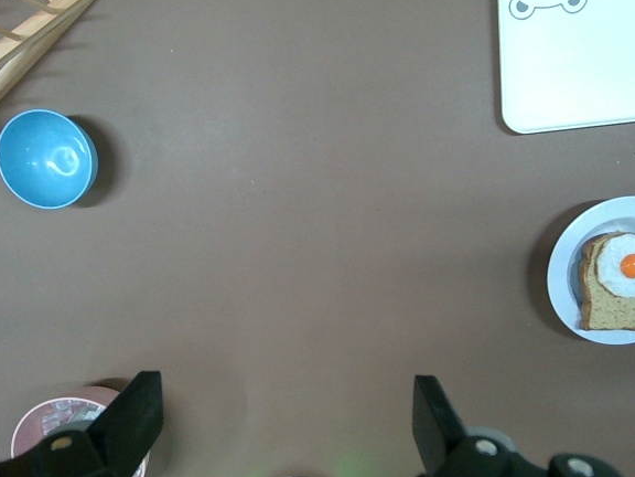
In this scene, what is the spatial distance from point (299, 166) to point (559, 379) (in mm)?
530

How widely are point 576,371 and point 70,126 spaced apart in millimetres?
845

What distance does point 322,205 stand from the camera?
0.64m

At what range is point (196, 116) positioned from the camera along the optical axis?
619mm

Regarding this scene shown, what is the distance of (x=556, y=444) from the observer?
69.7cm

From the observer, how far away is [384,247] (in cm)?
64.7

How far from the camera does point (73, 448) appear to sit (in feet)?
0.35

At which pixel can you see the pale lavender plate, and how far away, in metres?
(563, 282), 0.623 metres

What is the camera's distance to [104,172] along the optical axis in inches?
25.03

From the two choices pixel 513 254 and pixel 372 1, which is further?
pixel 513 254

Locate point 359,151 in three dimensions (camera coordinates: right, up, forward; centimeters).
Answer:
(6.2, 12.6, 62.3)

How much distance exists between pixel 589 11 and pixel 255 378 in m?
0.72

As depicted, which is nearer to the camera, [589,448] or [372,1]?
[372,1]

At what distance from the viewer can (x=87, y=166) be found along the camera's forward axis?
616 millimetres

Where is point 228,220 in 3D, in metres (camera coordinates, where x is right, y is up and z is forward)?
(-0.134, 0.027, 0.644)

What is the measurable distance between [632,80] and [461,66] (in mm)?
240

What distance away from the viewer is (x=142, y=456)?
135 millimetres

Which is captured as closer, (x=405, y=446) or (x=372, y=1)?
(x=372, y=1)
